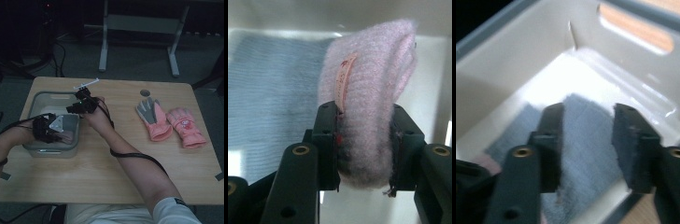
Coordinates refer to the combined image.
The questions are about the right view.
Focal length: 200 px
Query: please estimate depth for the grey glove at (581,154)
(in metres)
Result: 0.200 metres
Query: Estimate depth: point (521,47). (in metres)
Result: 0.229 metres
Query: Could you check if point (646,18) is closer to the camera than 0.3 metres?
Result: Yep
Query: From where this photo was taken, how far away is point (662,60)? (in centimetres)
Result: 17.6 centimetres
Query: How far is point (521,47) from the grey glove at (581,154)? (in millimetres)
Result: 135 millimetres
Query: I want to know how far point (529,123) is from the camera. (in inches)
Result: 9.1 inches
